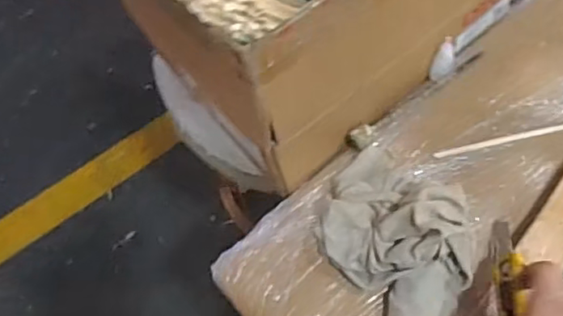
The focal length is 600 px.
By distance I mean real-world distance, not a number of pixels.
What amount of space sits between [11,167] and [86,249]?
0.328 m

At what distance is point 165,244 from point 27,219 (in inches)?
14.72

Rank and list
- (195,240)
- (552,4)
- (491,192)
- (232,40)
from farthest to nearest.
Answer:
(195,240) → (552,4) → (491,192) → (232,40)

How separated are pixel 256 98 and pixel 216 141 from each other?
29.3 centimetres

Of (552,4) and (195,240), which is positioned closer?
(552,4)

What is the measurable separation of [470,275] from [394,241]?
85 mm

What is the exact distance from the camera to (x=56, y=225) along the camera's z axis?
157.0cm

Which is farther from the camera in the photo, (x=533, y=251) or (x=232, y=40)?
(x=533, y=251)

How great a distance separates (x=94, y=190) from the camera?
1.591m

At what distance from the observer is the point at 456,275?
1.986ft

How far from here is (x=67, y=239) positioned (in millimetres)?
1551

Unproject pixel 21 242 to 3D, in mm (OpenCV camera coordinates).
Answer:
(-635, 209, 1562)

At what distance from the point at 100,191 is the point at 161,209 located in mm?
183

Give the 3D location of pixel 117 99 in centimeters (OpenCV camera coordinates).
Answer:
(-44.0, -15.9, 169.0)

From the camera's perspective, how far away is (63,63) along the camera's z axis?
1748mm

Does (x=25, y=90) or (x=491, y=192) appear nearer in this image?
(x=491, y=192)

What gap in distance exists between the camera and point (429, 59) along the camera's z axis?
0.705 meters

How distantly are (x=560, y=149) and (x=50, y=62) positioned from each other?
1475 millimetres

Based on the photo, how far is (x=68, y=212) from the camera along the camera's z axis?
1578 mm

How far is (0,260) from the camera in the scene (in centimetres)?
154.9

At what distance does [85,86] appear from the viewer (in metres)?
1.723

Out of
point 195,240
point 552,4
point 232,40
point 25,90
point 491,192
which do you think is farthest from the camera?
point 25,90

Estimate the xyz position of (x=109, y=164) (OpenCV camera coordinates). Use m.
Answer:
(-0.442, 0.016, 1.621)
